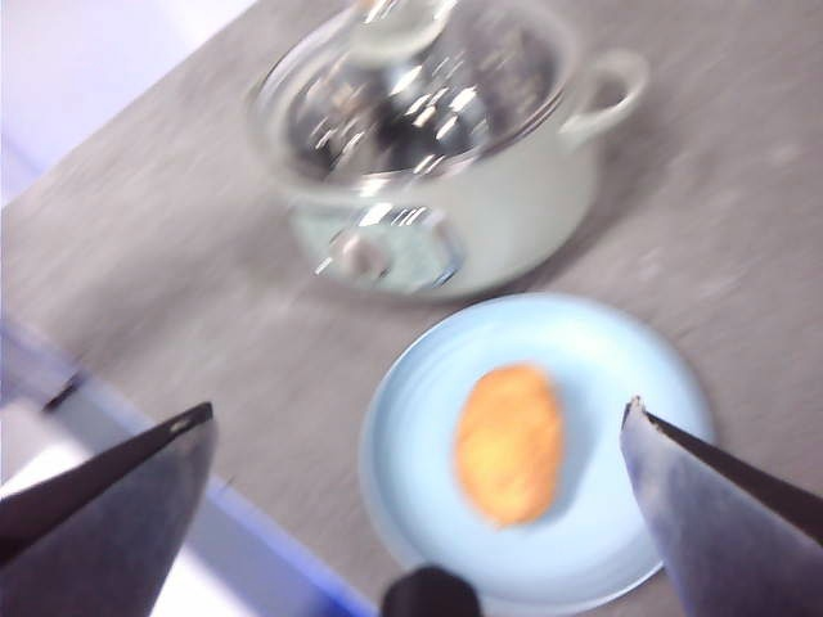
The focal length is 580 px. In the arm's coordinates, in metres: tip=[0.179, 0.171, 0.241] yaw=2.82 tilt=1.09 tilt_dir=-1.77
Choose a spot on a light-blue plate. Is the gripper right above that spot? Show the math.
Light-blue plate: pixel (425, 400)
Spot straight below the gripper: below the picture
Gap right in the picture ≈ -0.047 m
Gap up in the picture ≈ 0.141 m
Picture right, in the arm's axes = (cos(yaw), sin(yaw)) = (cos(2.82), sin(2.82)) = (-0.949, 0.316)
Picture up, in the arm's axes = (-sin(yaw), cos(yaw)) = (-0.316, -0.949)
Move = gap right · picture right + gap up · picture up = -0.047 · (-0.949, 0.316) + 0.141 · (-0.316, -0.949) = (0.000, -0.149) m
Goal = tip + move = (0.179, 0.171) + (0.000, -0.149) = (0.179, 0.022) m
Distance to move = √(0.000² + (-0.149)²) = 0.149 m
Lined up (within 0.02 m)? 0.149 ≥ 0.02, so no
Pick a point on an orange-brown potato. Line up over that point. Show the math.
Orange-brown potato: pixel (511, 441)
Spot straight below the gripper: below the picture
Gap right in the picture ≈ 0.012 m
Gap up in the picture ≈ 0.079 m
Picture right, in the arm's axes = (cos(yaw), sin(yaw)) = (cos(2.82), sin(2.82)) = (-0.949, 0.316)
Picture up, in the arm's axes = (-sin(yaw), cos(yaw)) = (-0.316, -0.949)
Move = gap right · picture right + gap up · picture up = 0.012 · (-0.949, 0.316) + 0.079 · (-0.316, -0.949) = (-0.036, -0.071) m
Goal = tip + move = (0.179, 0.171) + (-0.036, -0.071) = (0.143, 0.100) m
Distance to move = √((-0.036)² + (-0.071)²) = 0.080 m
Lined up before the move (within 0.02 m)? 0.080 ≥ 0.02, so no
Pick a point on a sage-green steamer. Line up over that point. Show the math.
Sage-green steamer: pixel (515, 219)
Spot straight below the gripper: below the picture
Gap right in the picture ≈ 0.030 m
Gap up in the picture ≈ 0.220 m
Picture right, in the arm's axes = (cos(yaw), sin(yaw)) = (cos(2.82), sin(2.82)) = (-0.949, 0.316)
Picture up, in the arm's axes = (-sin(yaw), cos(yaw)) = (-0.316, -0.949)
Move = gap right · picture right + gap up · picture up = 0.030 · (-0.949, 0.316) + 0.220 · (-0.316, -0.949) = (-0.098, -0.199) m
Goal = tip + move = (0.179, 0.171) + (-0.098, -0.199) = (0.081, -0.028) m
Distance to move = √((-0.098)² + (-0.199)²) = 0.222 m
Lined up before the move (within 0.02 m)? 0.222 ≥ 0.02, so no
